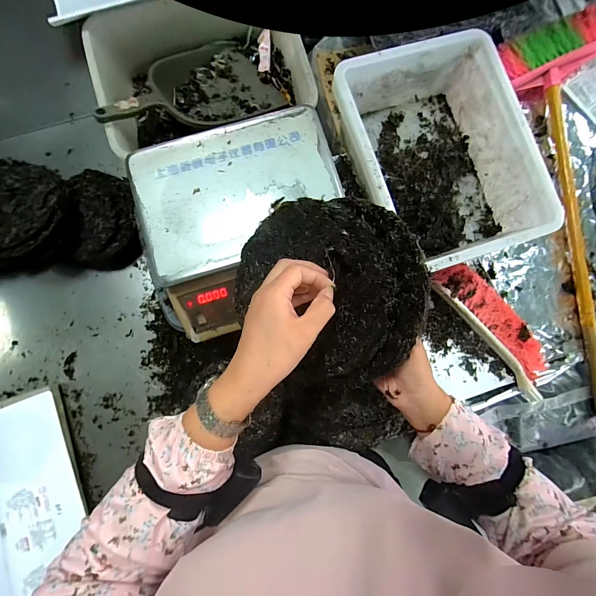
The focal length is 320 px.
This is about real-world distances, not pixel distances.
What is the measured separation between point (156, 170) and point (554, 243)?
769 mm

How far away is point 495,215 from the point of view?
61.2cm

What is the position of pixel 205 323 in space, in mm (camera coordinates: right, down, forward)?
(-164, 44, 559)

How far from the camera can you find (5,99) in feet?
3.233

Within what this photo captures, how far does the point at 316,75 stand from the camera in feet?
2.169

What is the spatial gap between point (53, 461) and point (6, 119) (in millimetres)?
1059

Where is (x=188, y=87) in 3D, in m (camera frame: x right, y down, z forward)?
(-0.240, -0.462, 0.692)

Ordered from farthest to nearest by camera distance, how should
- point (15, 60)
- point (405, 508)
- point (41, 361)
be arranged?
point (15, 60) → point (41, 361) → point (405, 508)

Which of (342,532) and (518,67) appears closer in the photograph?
(342,532)

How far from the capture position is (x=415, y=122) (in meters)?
0.626

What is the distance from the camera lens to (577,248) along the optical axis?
623 millimetres

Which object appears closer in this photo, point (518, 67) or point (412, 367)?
point (412, 367)

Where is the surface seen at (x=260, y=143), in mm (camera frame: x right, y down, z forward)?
(-62, -254, 520)

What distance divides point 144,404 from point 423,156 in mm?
817

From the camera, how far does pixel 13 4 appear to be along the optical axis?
0.799 m

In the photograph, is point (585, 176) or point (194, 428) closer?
point (194, 428)

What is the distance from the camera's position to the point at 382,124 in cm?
61.9

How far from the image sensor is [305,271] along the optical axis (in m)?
0.309

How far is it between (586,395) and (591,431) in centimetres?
7.5

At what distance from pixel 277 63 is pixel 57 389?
2.933 feet

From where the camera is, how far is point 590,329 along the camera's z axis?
0.601 m

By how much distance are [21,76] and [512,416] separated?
4.962 ft

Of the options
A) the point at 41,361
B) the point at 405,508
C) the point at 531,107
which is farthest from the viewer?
the point at 41,361
